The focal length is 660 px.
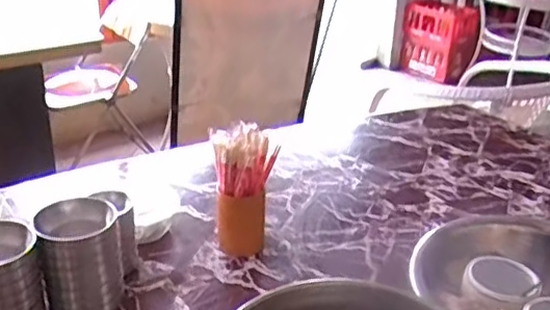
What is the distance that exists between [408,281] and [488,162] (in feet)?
1.89

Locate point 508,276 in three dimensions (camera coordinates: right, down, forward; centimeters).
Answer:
(41.4, 21.4, 115.0)

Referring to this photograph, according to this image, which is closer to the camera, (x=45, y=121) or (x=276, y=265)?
(x=276, y=265)

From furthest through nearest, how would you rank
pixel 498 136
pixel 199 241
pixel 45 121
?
pixel 45 121 → pixel 498 136 → pixel 199 241

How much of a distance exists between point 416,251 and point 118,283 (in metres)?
0.54

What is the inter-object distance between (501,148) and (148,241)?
99.5 centimetres

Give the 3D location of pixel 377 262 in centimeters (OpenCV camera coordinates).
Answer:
(19.0, 19.9, 120.6)

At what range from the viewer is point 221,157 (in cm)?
110.4

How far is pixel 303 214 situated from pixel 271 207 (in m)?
0.08

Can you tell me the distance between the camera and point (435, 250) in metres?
1.15

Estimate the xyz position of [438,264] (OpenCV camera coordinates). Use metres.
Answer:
(0.285, 0.191, 1.136)

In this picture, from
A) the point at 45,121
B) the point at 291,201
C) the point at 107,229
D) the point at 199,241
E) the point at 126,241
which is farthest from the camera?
the point at 45,121

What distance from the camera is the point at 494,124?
185.1 cm

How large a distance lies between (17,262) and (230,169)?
0.36m

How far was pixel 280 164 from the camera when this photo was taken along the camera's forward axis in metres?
1.51

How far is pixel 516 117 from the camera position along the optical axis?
1.88 meters

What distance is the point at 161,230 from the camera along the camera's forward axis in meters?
1.25

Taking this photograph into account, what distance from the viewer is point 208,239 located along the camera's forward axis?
1.23 metres

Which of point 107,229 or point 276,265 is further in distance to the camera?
point 276,265

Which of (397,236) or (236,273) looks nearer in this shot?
(236,273)

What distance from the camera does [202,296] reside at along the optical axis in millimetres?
1094

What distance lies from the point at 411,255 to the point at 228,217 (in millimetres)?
356

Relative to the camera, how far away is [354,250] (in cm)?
121.6
